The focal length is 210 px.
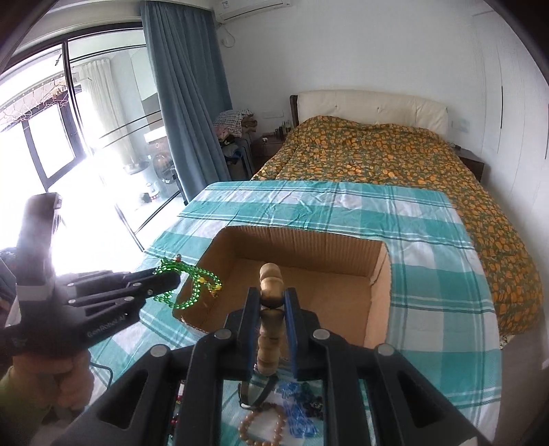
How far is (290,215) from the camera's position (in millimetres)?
542

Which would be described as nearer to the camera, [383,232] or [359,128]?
[383,232]

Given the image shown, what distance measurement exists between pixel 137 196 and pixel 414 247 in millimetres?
3229

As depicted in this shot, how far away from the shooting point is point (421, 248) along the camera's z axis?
370 millimetres

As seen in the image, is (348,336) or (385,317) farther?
(348,336)

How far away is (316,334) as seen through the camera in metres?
0.07

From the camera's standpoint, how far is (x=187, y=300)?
309mm

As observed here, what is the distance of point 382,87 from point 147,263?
94.98 inches

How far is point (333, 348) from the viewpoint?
2.58 inches

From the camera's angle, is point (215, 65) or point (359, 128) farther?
point (215, 65)

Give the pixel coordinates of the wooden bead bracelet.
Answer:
(269,329)

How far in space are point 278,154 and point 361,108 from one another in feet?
3.27

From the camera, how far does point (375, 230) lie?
1.449 feet

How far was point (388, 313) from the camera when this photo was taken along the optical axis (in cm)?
21.1

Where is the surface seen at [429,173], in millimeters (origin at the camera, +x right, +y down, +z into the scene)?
(1139, -461, 1145)

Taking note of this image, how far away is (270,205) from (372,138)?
5.153 ft

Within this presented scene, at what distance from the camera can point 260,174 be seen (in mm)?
1443

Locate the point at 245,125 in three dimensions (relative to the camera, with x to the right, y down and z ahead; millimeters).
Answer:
(-287, -1274, 2150)
